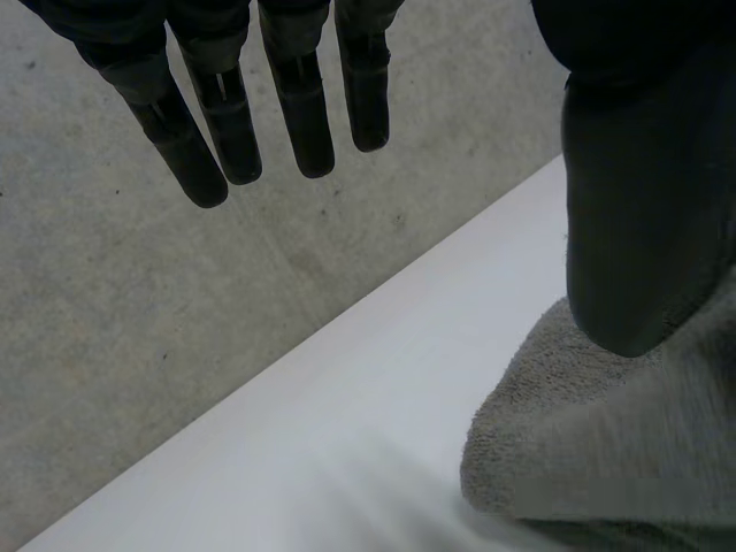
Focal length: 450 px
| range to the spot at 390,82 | 75.4 centimeters |
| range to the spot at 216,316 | 64.8 centimeters |
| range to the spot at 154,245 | 60.9 centimeters |
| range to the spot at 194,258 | 63.2 centimeters |
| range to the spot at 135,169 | 59.5 centimeters |
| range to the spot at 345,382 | 50.7 centimeters |
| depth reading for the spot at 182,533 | 41.2 centimeters |
